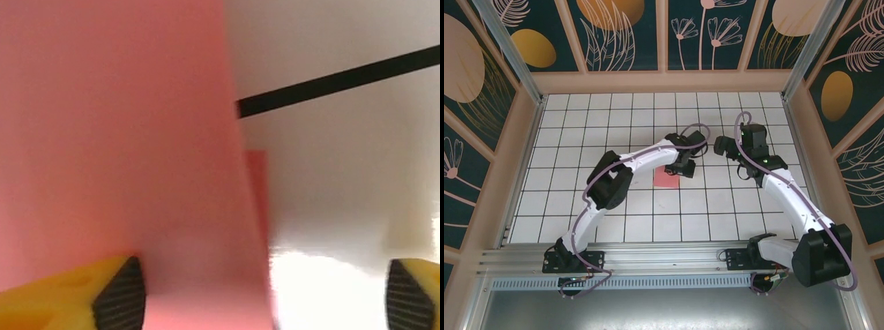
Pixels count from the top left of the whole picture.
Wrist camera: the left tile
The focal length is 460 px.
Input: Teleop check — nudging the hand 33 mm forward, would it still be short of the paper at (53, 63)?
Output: No.
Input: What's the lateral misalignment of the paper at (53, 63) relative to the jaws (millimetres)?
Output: Left 45 mm.
